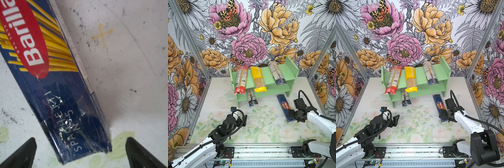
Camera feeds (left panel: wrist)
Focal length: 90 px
### How far does the dark blue Barilla box @ (x=51, y=87) sit from the gripper fingertips? In cm, please.
5.9 centimetres

